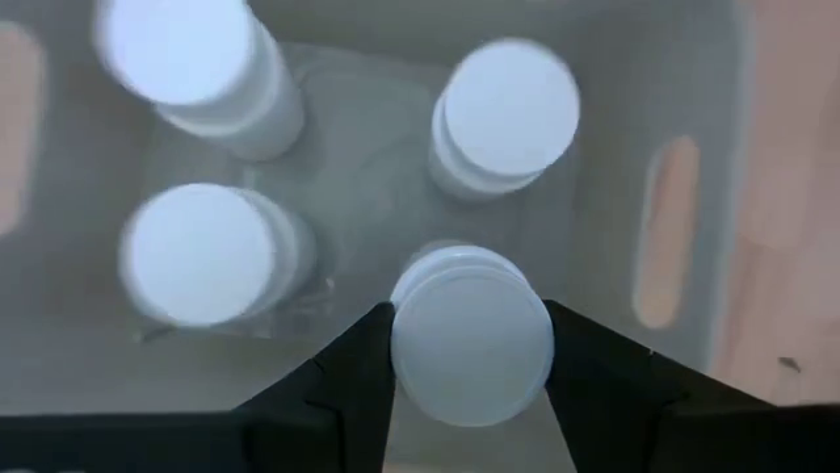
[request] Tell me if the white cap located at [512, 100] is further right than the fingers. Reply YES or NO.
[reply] YES.
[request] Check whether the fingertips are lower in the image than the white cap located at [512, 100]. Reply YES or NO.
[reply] YES.
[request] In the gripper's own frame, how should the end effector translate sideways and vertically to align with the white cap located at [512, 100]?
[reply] 1.3 cm right, 5.2 cm up.
